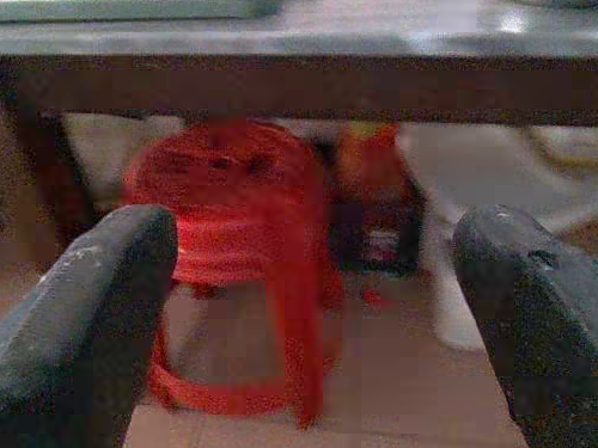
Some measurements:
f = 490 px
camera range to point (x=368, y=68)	39 cm
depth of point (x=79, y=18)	44 cm
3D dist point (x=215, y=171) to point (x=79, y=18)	27 cm
